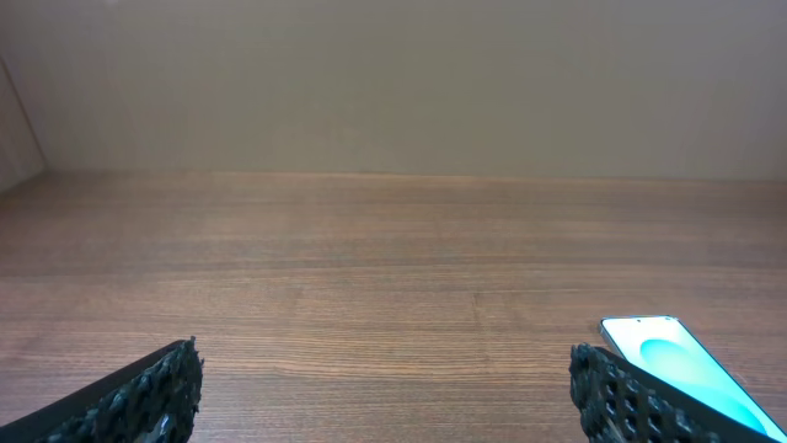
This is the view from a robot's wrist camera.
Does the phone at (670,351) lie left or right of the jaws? Right
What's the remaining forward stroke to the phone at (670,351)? 6.5 in
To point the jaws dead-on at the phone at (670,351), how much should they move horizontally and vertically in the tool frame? Right 8.6 in / down 6.2 in
